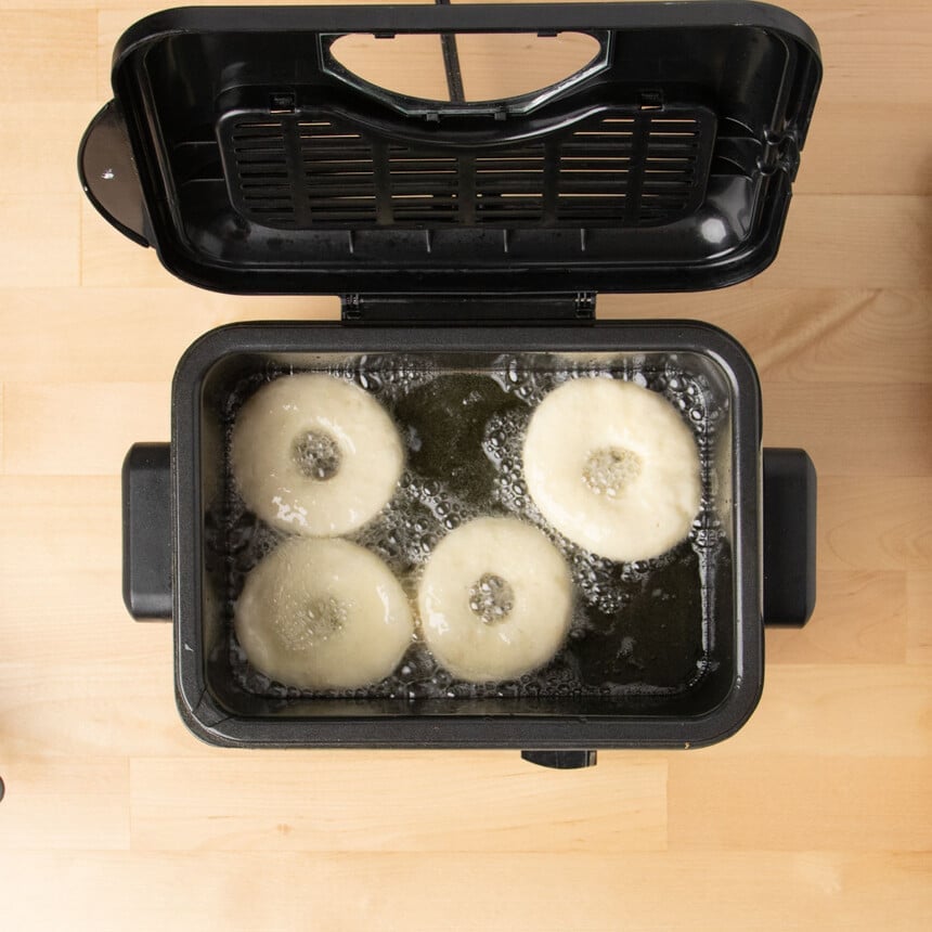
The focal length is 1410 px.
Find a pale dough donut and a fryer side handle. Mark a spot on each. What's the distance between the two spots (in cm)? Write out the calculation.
Pale dough donut: pixel (612, 467), depth ≈ 69.4 cm
Fryer side handle: pixel (146, 532), depth ≈ 66.3 cm
Offset in the image plane ≈ 22.4 cm
Depth offset = 69.4 - 66.3 = 3.1 cm
Straight-line distance = √(offset in the image plane² + depth offset²) = √(22.4² + 3.1²) = 22.6 cm
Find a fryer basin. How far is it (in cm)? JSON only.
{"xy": [612, 669], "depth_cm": 70.1}
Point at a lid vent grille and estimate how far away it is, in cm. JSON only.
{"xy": [466, 179], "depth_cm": 63.1}
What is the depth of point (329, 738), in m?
0.627
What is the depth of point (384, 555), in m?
0.710
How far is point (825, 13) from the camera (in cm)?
76.4
